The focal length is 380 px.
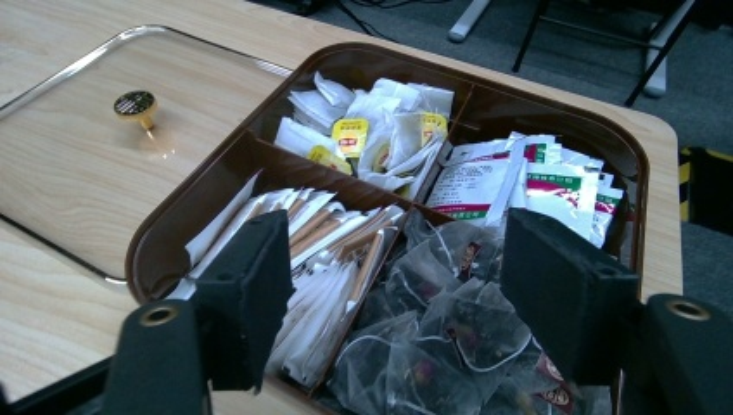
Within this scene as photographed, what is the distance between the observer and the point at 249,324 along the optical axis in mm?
69

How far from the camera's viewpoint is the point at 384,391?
17.3 cm

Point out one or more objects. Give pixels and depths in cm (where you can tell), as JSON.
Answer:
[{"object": "clear tea bags", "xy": [441, 338]}, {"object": "brown box", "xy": [163, 230], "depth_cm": 21.2}]

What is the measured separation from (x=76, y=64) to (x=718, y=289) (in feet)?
4.696

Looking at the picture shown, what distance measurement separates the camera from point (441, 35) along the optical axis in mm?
1555

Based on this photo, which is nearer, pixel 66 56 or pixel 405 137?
pixel 405 137

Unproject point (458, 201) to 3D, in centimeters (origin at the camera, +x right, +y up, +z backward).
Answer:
(6.4, 0.4, -25.8)

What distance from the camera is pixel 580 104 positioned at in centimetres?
37.2

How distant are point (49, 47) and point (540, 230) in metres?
0.522

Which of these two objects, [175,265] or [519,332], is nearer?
[519,332]

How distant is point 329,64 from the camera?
1.012ft

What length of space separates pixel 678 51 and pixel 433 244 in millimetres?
1985

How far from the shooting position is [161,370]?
0.168ft

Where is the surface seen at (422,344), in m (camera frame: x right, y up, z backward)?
(0.028, -0.068, -0.186)

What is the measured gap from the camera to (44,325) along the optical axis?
0.771ft

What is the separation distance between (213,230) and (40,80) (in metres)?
0.299

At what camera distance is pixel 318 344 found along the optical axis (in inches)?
7.39

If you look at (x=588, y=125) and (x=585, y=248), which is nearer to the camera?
(x=585, y=248)
